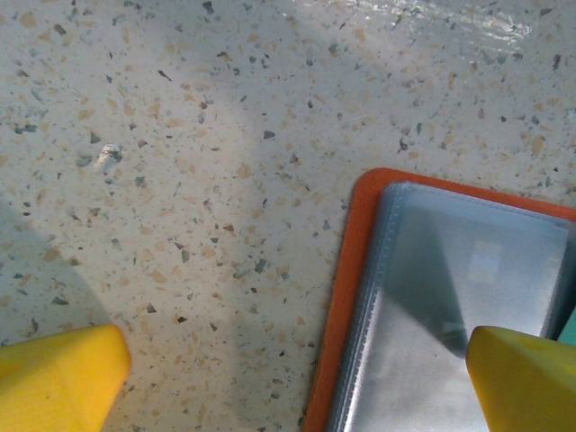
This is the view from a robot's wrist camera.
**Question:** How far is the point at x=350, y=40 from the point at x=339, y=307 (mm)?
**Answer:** about 73 millimeters

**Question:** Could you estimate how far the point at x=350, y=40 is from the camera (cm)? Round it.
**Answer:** about 9 centimeters

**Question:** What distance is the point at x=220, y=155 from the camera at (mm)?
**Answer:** about 92 millimeters

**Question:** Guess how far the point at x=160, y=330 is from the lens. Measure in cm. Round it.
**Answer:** about 9 centimeters

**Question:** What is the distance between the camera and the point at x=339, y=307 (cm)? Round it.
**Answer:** about 10 centimeters

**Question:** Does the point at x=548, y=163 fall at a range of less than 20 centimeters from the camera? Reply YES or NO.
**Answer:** YES

